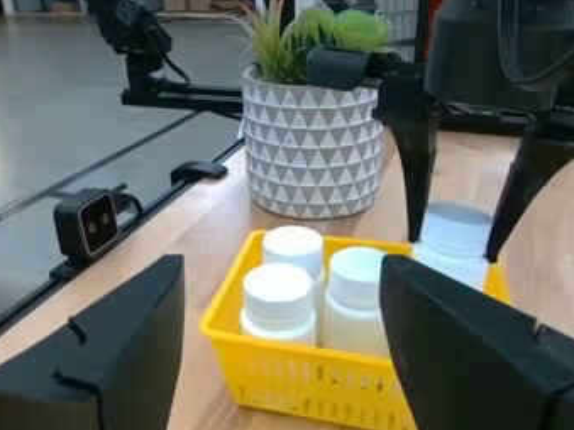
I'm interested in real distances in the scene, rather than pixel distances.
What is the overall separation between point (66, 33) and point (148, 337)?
5568mm

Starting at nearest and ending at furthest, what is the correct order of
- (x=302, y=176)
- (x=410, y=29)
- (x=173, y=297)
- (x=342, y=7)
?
(x=173, y=297) < (x=302, y=176) < (x=342, y=7) < (x=410, y=29)

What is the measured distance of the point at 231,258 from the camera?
0.448 m

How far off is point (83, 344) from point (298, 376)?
0.742ft

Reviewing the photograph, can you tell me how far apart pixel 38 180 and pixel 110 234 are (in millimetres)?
2160

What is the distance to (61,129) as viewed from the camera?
2.971m

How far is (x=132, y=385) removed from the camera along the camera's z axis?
0.230 feet

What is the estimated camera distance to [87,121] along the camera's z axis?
3125 mm

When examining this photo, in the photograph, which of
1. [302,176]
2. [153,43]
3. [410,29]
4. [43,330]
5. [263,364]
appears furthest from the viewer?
[410,29]

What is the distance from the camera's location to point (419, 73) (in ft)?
0.930

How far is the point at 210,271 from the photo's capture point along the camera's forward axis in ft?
1.405

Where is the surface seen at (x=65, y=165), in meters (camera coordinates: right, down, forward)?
(-1.058, -0.236, 2.521)

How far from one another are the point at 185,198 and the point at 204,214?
0.043 meters

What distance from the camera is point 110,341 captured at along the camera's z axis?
0.225ft

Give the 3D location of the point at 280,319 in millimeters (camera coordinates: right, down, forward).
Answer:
(-4, 52, 282)

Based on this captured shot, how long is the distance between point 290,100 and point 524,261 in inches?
8.71

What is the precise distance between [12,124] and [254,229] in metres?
3.067

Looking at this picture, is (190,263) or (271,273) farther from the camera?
(190,263)

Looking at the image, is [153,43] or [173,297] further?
[153,43]

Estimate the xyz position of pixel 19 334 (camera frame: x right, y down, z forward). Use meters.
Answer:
(-0.177, 0.079, 0.352)

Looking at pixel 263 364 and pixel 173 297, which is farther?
pixel 263 364

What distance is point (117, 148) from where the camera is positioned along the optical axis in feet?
8.967

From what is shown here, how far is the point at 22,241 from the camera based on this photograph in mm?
1937
